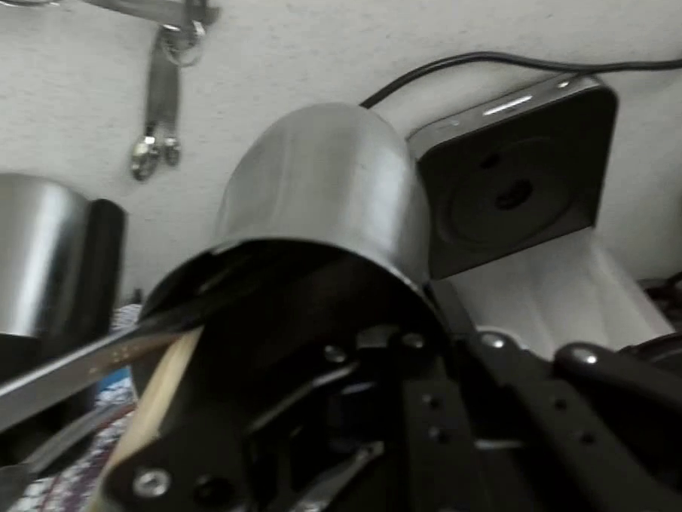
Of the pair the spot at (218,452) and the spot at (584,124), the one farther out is the spot at (584,124).
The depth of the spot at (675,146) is 561 millimetres.
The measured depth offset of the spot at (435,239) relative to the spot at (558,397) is 407 millimetres.
